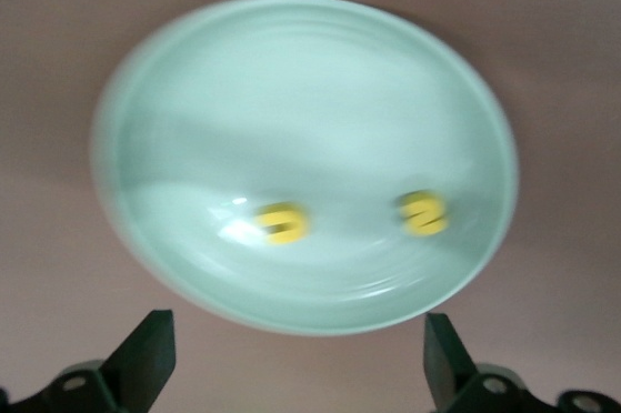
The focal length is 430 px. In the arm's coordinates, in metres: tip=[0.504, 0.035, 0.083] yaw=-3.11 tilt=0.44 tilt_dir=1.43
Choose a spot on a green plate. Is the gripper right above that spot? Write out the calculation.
Green plate: at (308, 87)
Where the gripper would land: (321, 195)
Gap right in the image: about -0.005 m
Gap up in the image: about 0.063 m
Image right, in the arm's axes = (cos(yaw), sin(yaw)) = (cos(-3.11), sin(-3.11)) = (-1.000, -0.032)
Image up, in the arm's axes = (-sin(yaw), cos(yaw)) = (0.032, -1.000)
Move = gap right * image right + gap up * image up = -0.005 * (-1.000, -0.032) + 0.063 * (0.032, -1.000) = (0.007, -0.063) m
Target = tip + move = (0.504, 0.035) + (0.007, -0.063) = (0.511, -0.028) m
Length of the move = sqrt(0.007^2 + (-0.063)^2) = 0.063 m
Lined up (within 0.02 m)? 0.063 >= 0.02, so no
